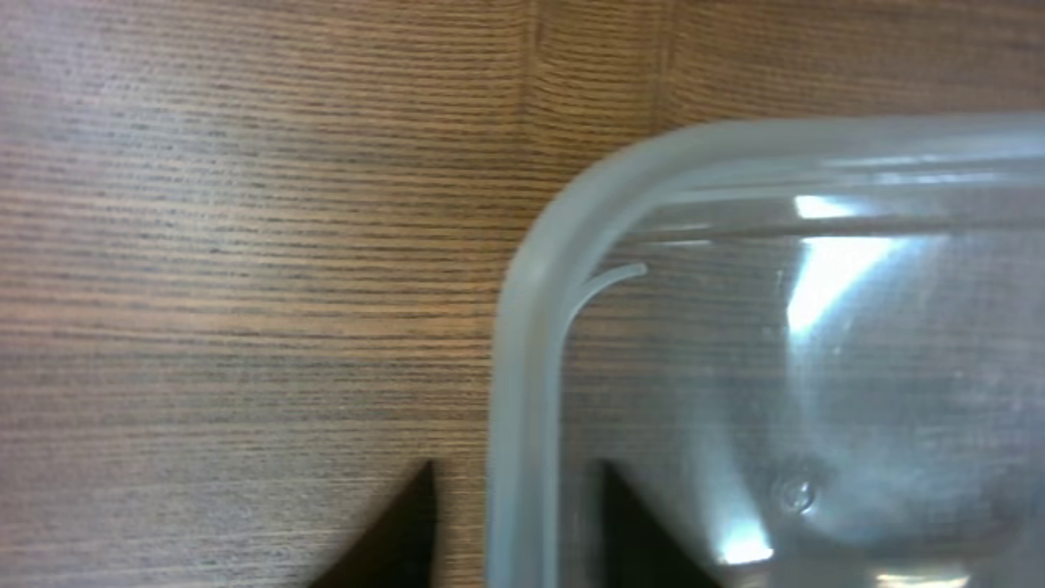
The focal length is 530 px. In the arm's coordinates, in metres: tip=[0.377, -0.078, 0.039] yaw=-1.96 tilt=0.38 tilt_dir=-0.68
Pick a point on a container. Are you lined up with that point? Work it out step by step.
Container: pixel (771, 337)
Spot straight below the gripper: (498, 399)
Offset right in the picture ≈ 0.081 m
Offset up in the picture ≈ 0.017 m
Picture right, in the arm's axes = (cos(yaw), sin(yaw)) = (cos(-1.96), sin(-1.96)) = (-0.379, -0.925)
Picture up, in the arm's axes = (-sin(yaw), cos(yaw)) = (0.925, -0.379)
Move = offset right · picture right + offset up · picture up = 0.081 · (-0.379, -0.925) + 0.017 · (0.925, -0.379) = (-0.015, -0.081) m
New position = tip + move = (0.377, -0.078) + (-0.015, -0.081) = (0.362, -0.159) m
Length of the move = √((-0.015)² + (-0.081)²) = 0.082 m
Lined up (within 0.02 m)? 0.082 ≥ 0.02, so no
